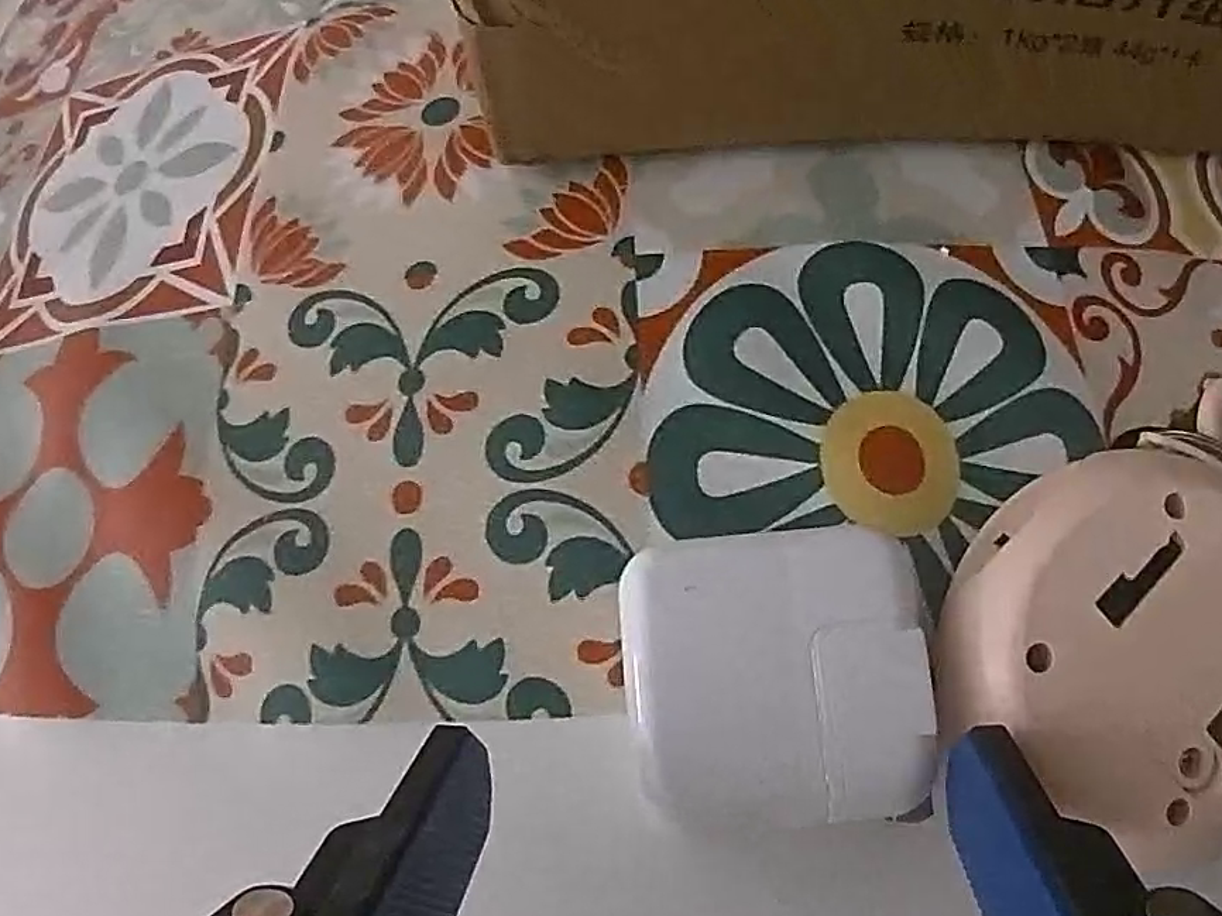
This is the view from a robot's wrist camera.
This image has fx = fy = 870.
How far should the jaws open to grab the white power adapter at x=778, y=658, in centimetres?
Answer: 4.3 centimetres
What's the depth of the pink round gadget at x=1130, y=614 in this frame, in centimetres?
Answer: 11.9 centimetres
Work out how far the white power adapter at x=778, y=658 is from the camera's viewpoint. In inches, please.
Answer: 4.8 inches
